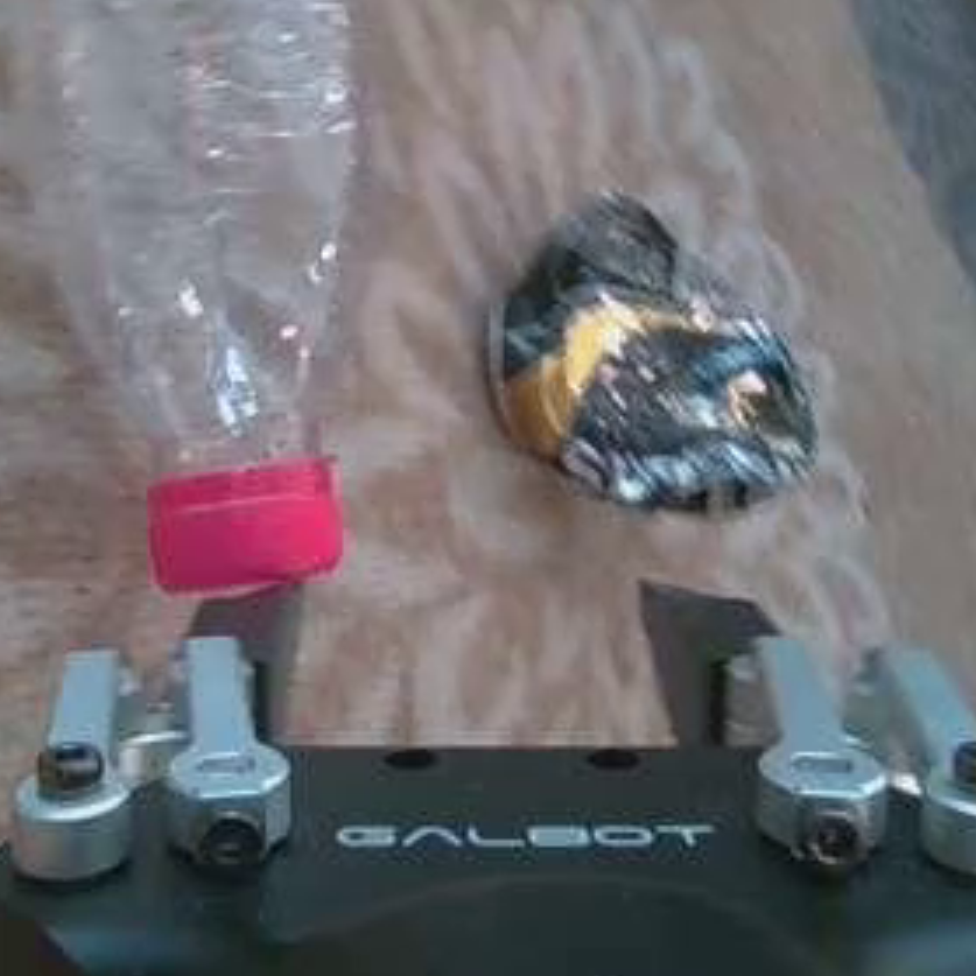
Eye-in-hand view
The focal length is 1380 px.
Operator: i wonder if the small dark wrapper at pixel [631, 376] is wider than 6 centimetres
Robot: yes
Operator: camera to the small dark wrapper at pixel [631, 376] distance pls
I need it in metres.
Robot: 0.354 metres
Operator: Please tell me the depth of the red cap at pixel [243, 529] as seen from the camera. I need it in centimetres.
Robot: 21.4 centimetres
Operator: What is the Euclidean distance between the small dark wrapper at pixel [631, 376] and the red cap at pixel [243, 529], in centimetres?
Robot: 16.4 centimetres
